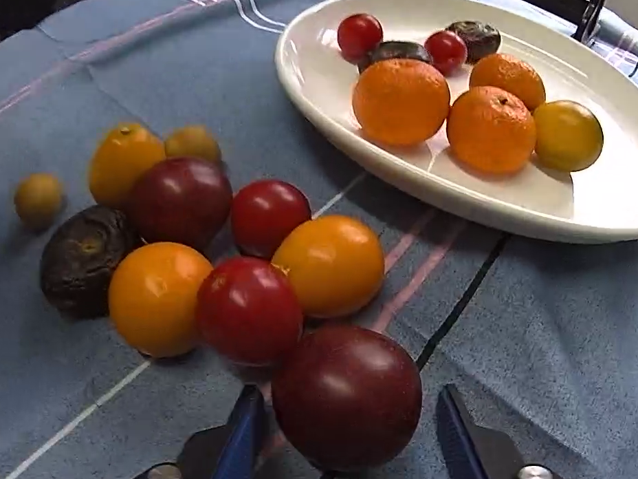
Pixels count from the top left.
Listing them right to left as the camera sees them, which should I name first, the dark wrinkled fruit @ (80,258) or the tomato @ (247,307)?
the tomato
To crop the dark wrinkled fruit @ (80,258) out of this picture while leaving the tomato @ (247,307) in, which edge, right or left, should the crop come from?
left
